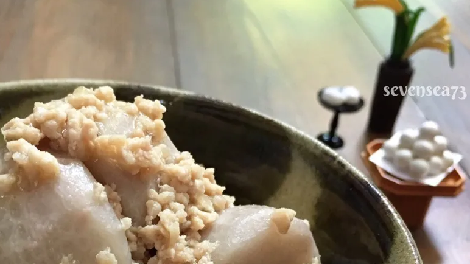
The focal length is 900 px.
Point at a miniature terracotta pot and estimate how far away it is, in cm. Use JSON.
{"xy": [410, 190], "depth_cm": 30.0}
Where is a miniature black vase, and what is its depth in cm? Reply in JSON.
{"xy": [386, 96], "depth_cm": 34.4}
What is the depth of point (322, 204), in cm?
25.6
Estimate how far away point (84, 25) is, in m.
0.40
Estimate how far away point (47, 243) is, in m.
0.22
